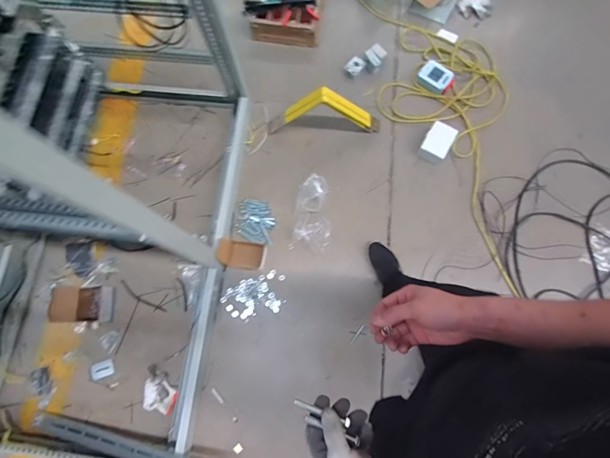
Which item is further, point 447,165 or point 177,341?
point 447,165

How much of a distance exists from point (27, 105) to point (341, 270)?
1.158 meters

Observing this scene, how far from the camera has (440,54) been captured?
158.9cm

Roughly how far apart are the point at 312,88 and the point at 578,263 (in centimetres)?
128.7

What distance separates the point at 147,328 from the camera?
1.278m

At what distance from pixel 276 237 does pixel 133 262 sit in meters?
0.543

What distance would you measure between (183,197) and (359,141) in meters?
0.763

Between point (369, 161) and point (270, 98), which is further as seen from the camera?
point (270, 98)

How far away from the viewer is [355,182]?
143.4 centimetres

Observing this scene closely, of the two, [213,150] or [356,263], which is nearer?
[356,263]

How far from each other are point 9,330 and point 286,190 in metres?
1.124

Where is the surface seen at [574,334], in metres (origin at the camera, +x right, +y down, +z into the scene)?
(0.272, 0.106, 0.352)

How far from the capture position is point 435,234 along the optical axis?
53.40 inches

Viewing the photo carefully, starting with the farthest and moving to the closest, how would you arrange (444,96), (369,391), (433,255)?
1. (444,96)
2. (433,255)
3. (369,391)

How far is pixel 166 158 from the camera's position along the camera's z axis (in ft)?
4.804

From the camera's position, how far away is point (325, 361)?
1239mm

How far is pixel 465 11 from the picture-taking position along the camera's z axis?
1.644 meters

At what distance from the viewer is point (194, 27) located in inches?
44.12

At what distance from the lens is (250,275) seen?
4.287 feet

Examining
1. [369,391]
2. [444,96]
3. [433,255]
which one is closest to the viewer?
[369,391]

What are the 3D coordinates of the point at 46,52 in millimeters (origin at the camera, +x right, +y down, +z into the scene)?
(-848, -580, 1141)

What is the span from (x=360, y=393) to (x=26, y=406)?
113.9 cm

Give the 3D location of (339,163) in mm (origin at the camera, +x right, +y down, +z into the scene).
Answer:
(143, -274, 1452)
